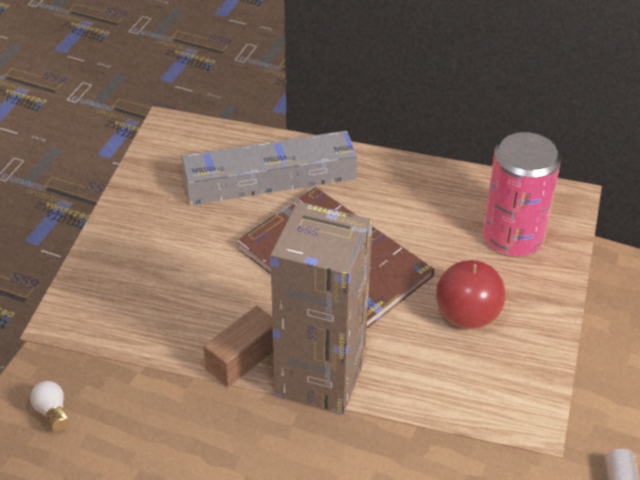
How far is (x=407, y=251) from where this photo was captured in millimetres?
1246

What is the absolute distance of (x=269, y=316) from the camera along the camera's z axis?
1.15 meters

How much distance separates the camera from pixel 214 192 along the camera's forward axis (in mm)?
1304

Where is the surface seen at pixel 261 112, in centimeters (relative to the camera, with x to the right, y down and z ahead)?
(-11.6, -25.3, 237.1)

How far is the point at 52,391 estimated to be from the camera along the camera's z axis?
3.603 ft

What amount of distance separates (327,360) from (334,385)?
0.112 ft

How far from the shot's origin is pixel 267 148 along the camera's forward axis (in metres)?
1.32

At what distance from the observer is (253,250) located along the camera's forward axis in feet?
4.09

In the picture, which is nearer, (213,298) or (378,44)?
(213,298)

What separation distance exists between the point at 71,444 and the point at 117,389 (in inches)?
2.83

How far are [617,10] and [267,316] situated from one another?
59.6 centimetres

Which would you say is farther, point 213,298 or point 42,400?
point 213,298

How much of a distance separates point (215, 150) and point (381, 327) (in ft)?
0.95

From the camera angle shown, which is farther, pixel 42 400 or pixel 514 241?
pixel 514 241

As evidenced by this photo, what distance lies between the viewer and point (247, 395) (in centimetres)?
113.1

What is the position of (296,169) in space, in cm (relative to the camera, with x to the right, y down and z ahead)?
(-2.6, -7.7, 130.9)

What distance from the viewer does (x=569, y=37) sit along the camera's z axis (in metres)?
1.47
